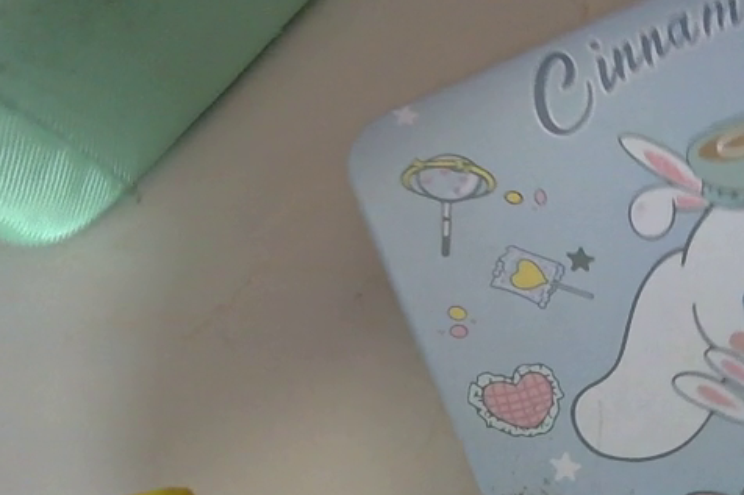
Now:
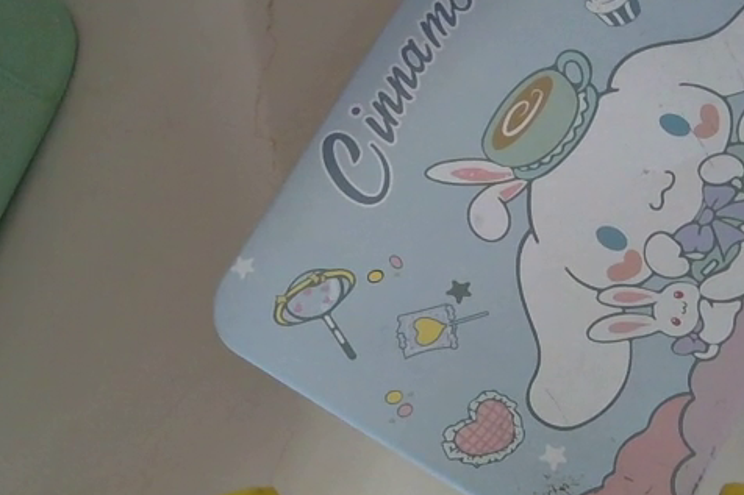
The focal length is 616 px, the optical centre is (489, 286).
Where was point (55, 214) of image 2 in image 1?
[358, 15]
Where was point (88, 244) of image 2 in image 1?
[380, 50]
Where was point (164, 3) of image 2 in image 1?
out of view
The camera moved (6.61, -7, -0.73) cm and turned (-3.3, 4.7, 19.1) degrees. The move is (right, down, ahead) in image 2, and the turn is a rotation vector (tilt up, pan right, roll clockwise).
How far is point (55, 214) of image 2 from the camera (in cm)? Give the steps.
Same point in image 1: (358, 15)
Lens distortion: small
With the camera's turn undone = (358, 15) rotated by (3.3, -4.7, -19.1) degrees = (208, 34)
Parallax in y = 34 − 214 = -180 px
Pixels from centre = 34 − 286 = -252 px
Depth = (focal length × move down − pixels from centre × move ahead) ÷ parallax = (616 × (-7) − (-252) × (-0.73)) ÷ (-180) = (-4312 − 183.96) ÷ (-180) = -4495.96 ÷ (-180) = 25.0 cm
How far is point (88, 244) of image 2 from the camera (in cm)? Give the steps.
Same point in image 1: (380, 50)
Lens distortion: small
With the camera's turn undone = (380, 50) rotated by (3.3, -4.7, -19.1) degrees = (244, 63)
Parallax in y = 63 − 244 = -181 px
Pixels from centre = 63 − 286 = -223 px
Depth = (focal length × move down − pixels from centre × move ahead) ÷ parallax = (616 × (-7) − (-223) × (-0.73)) ÷ (-181) = (-4312 − 162.79) ÷ (-181) = -4474.79 ÷ (-181) = 24.7 cm
